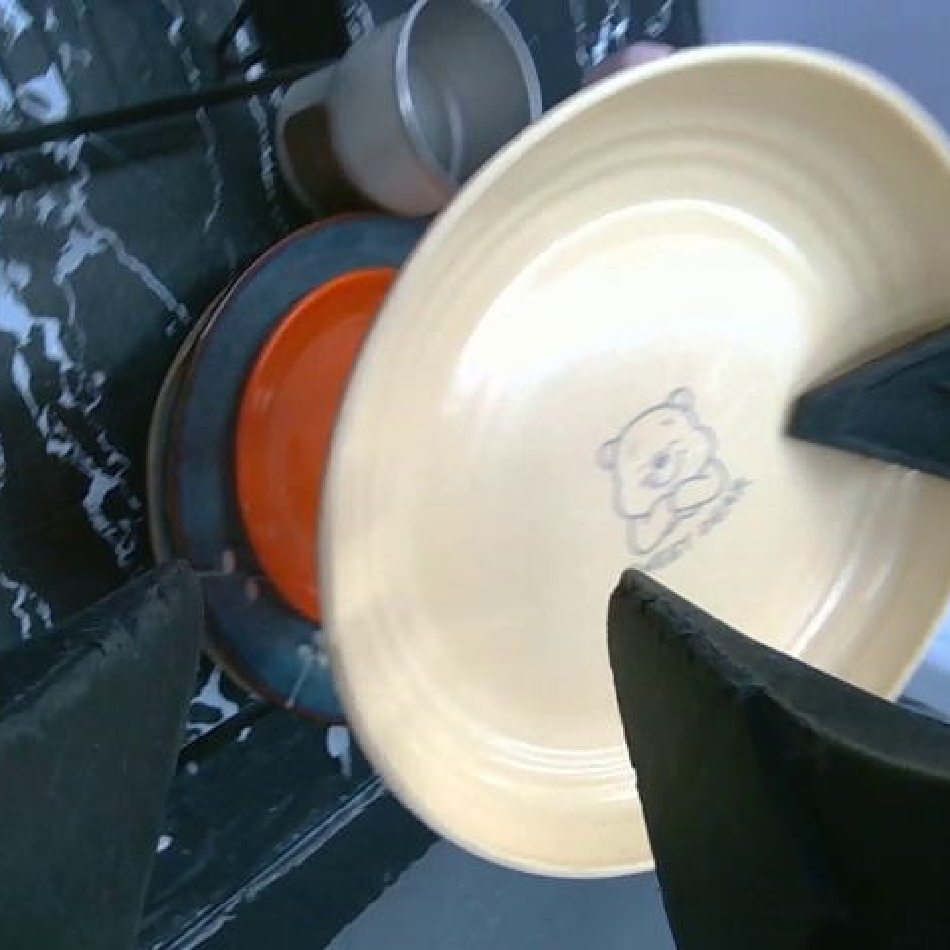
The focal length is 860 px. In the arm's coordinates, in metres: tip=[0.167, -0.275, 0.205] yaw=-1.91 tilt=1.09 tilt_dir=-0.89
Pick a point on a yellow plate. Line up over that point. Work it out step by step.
Yellow plate: at (719, 232)
Where the gripper would land: (329, 574)
Gap right in the image ≈ 0.093 m
Gap up in the image ≈ 0.077 m
Image right, in the arm's axes = (cos(yaw), sin(yaw)) = (cos(-1.91), sin(-1.91)) = (-0.333, -0.943)
Image up, in the arm's axes = (-sin(yaw), cos(yaw)) = (0.943, -0.333)
Move = gap right · image right + gap up · image up = 0.093 · (-0.333, -0.943) + 0.077 · (0.943, -0.333) = (0.042, -0.113) m
Target = tip + move = (0.167, -0.275) + (0.042, -0.113) = (0.209, -0.388) m
Length of the move = √(0.042² + (-0.113)²) = 0.121 m
Lined up already (within 0.02 m)? 0.121 ≥ 0.02, so no
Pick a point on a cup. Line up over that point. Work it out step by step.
Cup: at (392, 123)
Where the gripper would land: (329, 574)
Gap right in the image ≈ 0.104 m
Gap up in the image ≈ 0.141 m
Image right, in the arm's axes = (cos(yaw), sin(yaw)) = (cos(-1.91), sin(-1.91)) = (-0.333, -0.943)
Image up, in the arm's axes = (-sin(yaw), cos(yaw)) = (0.943, -0.333)
Move = gap right · image right + gap up · image up = 0.104 · (-0.333, -0.943) + 0.141 · (0.943, -0.333) = (0.098, -0.145) m
Target = tip + move = (0.167, -0.275) + (0.098, -0.145) = (0.265, -0.420) m
Length of the move = √(0.098² + (-0.145)²) = 0.175 m
Lined up already (within 0.02 m)? 0.175 ≥ 0.02, so no
